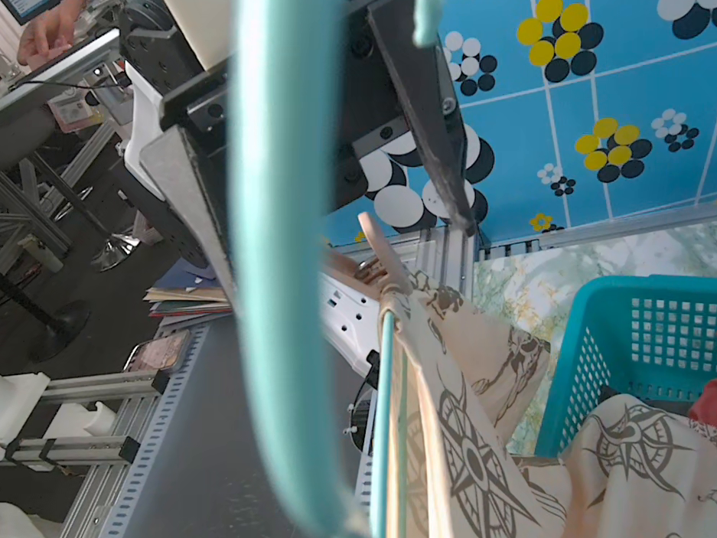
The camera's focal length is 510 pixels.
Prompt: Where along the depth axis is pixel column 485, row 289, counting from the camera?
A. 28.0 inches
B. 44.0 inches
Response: A

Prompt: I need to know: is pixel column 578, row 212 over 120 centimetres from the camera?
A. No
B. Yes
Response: A

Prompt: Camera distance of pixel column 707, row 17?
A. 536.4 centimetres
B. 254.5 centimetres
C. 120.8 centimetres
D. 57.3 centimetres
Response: D

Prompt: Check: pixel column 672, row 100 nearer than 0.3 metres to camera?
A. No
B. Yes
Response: A

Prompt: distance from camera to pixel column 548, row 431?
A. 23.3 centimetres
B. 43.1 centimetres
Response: B

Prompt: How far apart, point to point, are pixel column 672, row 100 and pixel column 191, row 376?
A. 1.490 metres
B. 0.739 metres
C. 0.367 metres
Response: B

